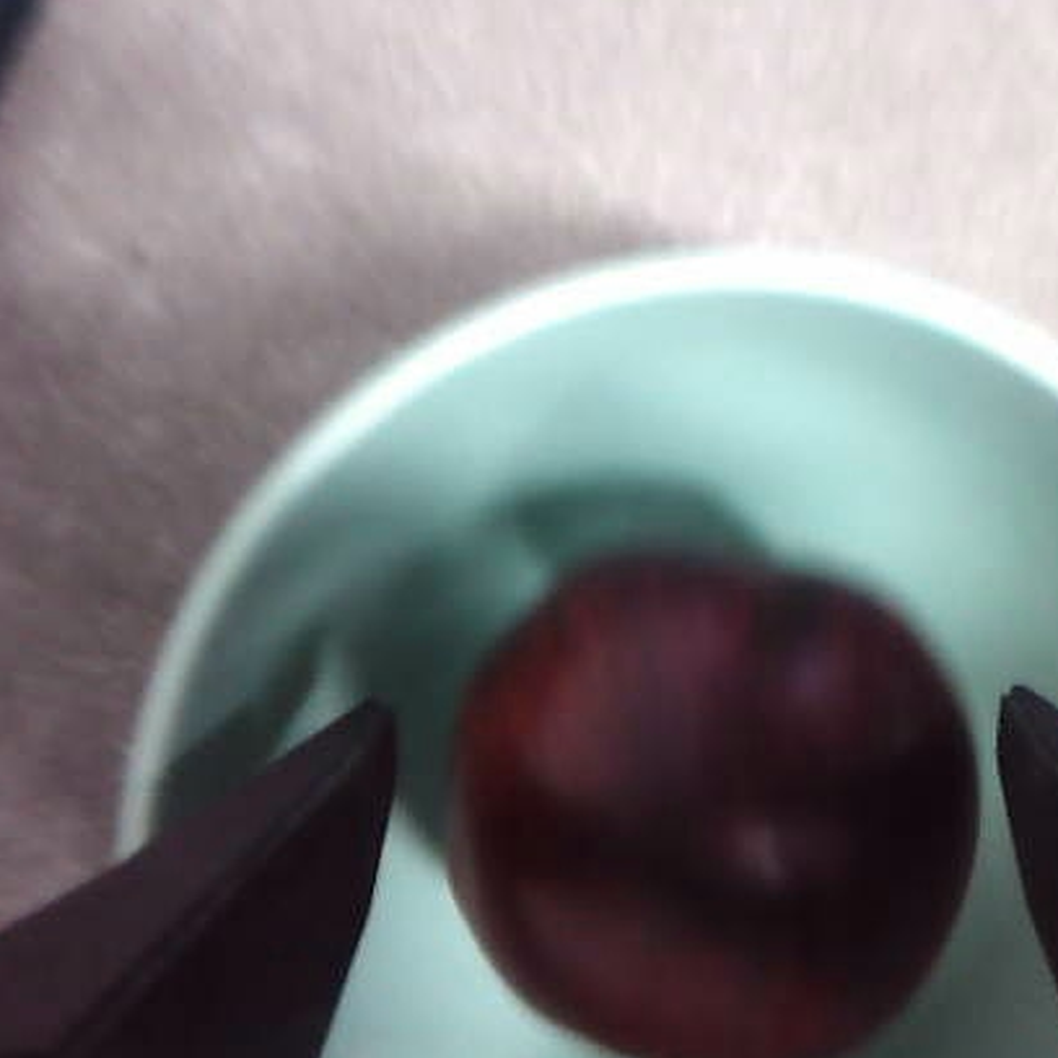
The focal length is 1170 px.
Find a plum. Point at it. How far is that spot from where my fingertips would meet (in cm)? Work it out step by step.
Where the fingertips would meet: at (711, 727), depth ≈ 12.3 cm
Plum: at (722, 794), depth ≈ 11.7 cm
Ahead = object depth − fingertip depth = 11.7 − 12.3 = -0.6 cm
Right of the fingertips ≈ 0.1 cm
Down from the fingertips ≈ 0.5 cm
Total distance = √(ahead² + right² + down²) = √((-0.6)² + 0.1² + 0.5²) = 0.8 cm
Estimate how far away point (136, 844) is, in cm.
10.8
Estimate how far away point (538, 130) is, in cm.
18.2
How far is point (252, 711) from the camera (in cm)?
12.9
